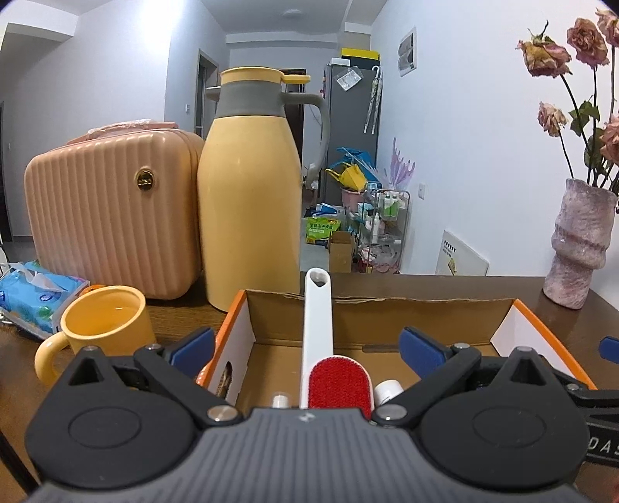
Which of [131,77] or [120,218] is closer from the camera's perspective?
[120,218]

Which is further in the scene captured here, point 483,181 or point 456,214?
point 456,214

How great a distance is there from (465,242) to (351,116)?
1.976m

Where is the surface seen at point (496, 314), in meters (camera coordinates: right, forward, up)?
(0.232, 0.298, -0.069)

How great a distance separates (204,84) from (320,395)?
414.5 cm

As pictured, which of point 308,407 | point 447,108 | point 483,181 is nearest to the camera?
point 308,407

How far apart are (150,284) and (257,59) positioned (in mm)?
4647

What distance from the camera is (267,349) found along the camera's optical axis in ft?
1.014

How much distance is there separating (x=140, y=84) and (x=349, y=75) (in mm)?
2011

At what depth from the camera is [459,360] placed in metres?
0.083

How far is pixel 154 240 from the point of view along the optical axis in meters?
0.331

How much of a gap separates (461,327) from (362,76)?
9.478ft

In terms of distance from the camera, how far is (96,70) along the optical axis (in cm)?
181.3

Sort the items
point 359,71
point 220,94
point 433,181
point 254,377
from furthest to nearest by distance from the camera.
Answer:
point 359,71 > point 433,181 > point 220,94 > point 254,377

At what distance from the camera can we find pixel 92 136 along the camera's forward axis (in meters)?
0.331

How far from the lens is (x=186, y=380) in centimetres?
7.2

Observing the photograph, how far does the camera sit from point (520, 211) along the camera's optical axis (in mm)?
815

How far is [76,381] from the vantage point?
0.064 meters

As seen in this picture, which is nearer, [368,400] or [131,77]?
[368,400]

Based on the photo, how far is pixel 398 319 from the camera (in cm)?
30.3

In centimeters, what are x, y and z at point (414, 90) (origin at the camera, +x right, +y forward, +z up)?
(74.7, 168.4, 117.9)

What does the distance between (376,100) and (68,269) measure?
291.9cm

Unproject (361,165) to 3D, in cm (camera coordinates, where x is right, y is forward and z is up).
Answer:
(45.1, 234.0, 79.3)
